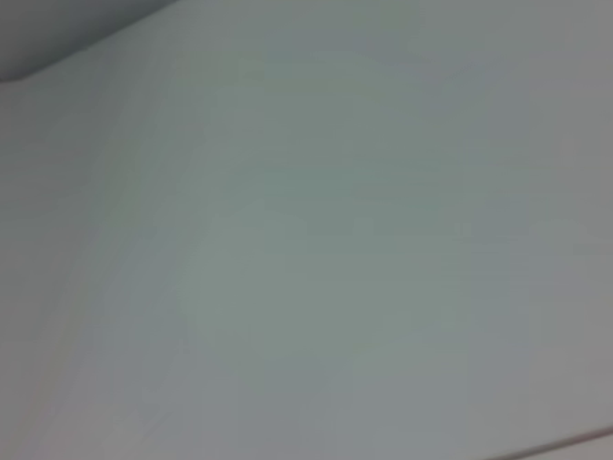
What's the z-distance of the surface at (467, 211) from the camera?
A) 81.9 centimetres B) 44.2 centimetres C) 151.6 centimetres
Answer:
B
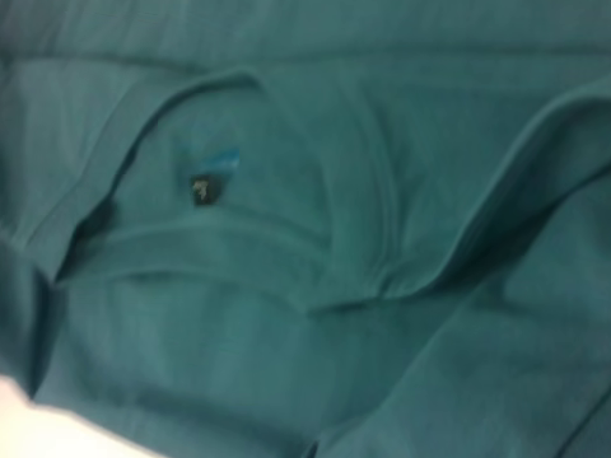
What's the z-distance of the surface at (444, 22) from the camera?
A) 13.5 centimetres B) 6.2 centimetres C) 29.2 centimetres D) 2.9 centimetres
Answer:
C
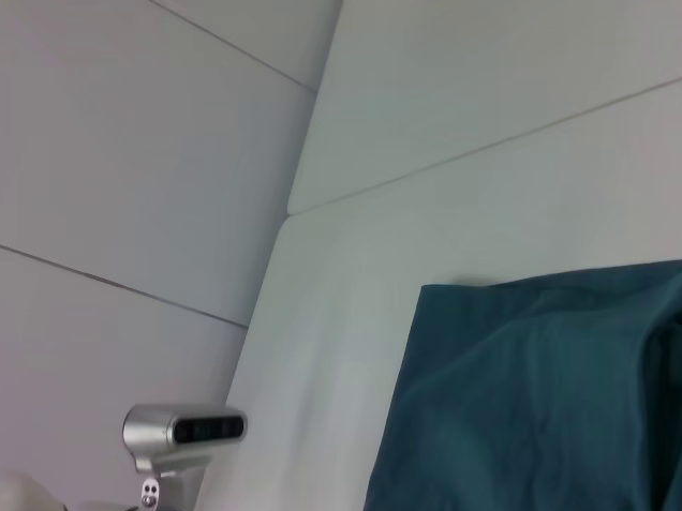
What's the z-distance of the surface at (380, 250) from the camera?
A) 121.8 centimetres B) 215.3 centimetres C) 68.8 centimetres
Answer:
C
